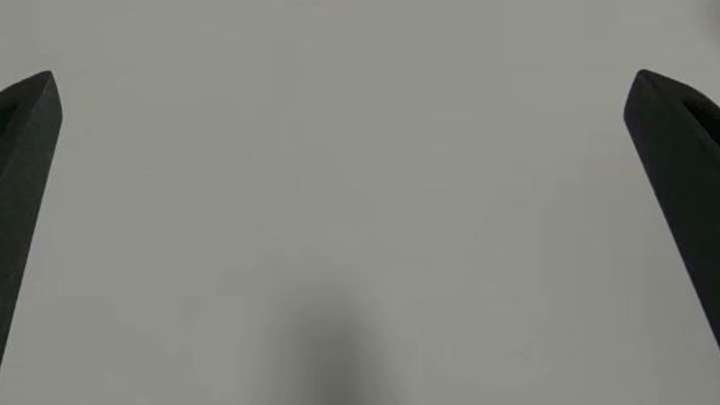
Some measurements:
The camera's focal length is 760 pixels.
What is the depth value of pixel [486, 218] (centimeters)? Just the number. 23.6
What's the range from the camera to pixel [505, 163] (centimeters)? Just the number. 25.2
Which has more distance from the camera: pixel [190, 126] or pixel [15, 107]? pixel [190, 126]
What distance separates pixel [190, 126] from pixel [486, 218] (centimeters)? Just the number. 10.3
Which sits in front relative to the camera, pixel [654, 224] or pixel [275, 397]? pixel [275, 397]
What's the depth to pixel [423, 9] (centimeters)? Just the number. 31.2
